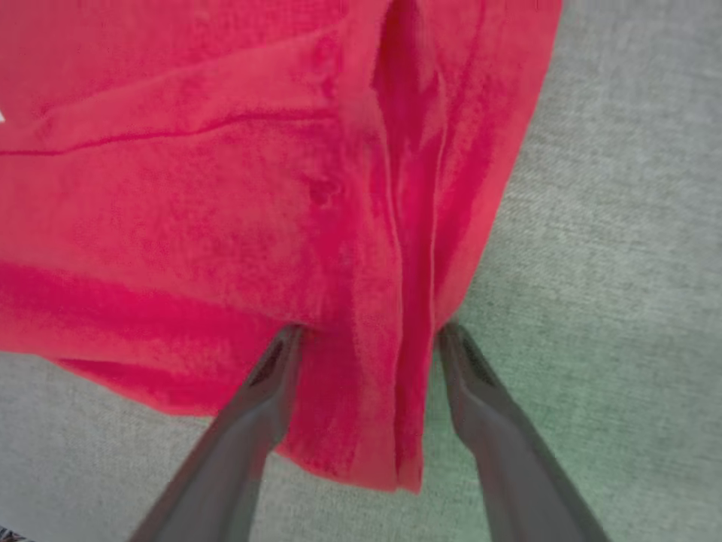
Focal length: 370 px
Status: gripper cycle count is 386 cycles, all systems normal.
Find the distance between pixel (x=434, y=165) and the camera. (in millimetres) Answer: 93 mm
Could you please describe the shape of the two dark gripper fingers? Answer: They are long and narrow, tapering toward their tips.
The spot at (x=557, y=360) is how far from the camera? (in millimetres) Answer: 97 mm
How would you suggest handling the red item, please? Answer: Grip gently and avoid snagging it.
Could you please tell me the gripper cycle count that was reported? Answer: 386 cycles
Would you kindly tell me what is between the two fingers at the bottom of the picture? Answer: It is a folded piece of soft cloth.
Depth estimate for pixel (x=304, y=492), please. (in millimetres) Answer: 116 mm
